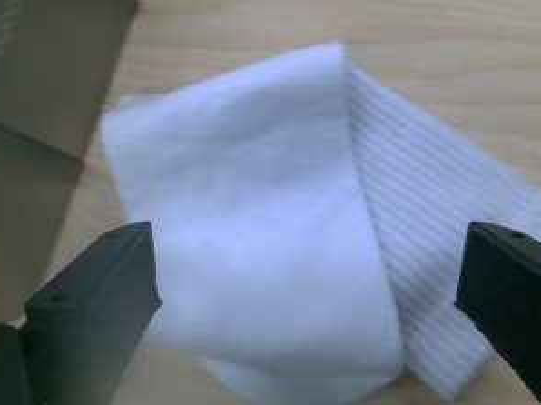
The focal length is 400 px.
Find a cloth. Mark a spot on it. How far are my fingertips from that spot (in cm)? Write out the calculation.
Where the fingertips would meet: at (302, 240), depth ≈ 11.2 cm
Cloth: at (311, 191), depth ≈ 13.5 cm
Ahead = object depth - fingertip depth = 13.5 - 11.2 = 2.3 cm
Right of the fingertips ≈ 0.5 cm
Down from the fingertips ≈ -1.5 cm
Distance = √(ahead² + right² + down²) = √(2.3² + 0.5² + (-1.5)²) = 2.8 cm
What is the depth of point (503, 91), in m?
0.14
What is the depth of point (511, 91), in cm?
13.5
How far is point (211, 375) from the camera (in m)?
0.14
